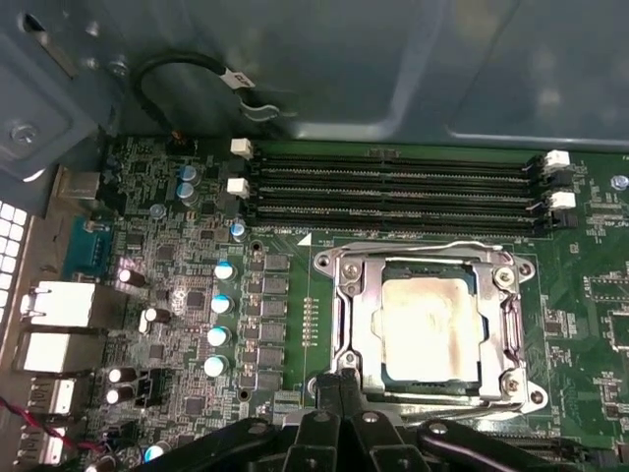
1. Estimate how far from the lens the spot at pixel (67, 428) is. Roughly is fine.
15 centimeters.
2. Please report the distance between the lens and the cpu at pixel (430, 330). Roughly is fine.
17 centimeters.
3. I'd like the distance from the camera to the closed cover at pixel (359, 334). Roughly is fine.
17 centimeters.
4. Can you tell how far the spot at pixel (235, 76) is from the camera? Roughly is fine.
16 centimeters.
5. whats closer to the camera the spot at pixel (315, 455) or the spot at pixel (520, 282)
The spot at pixel (315, 455).
6. In three-dimensional space, how far apart are the cpu at pixel (430, 330) and the spot at pixel (596, 374)? Roughly is fine.
8 centimeters.
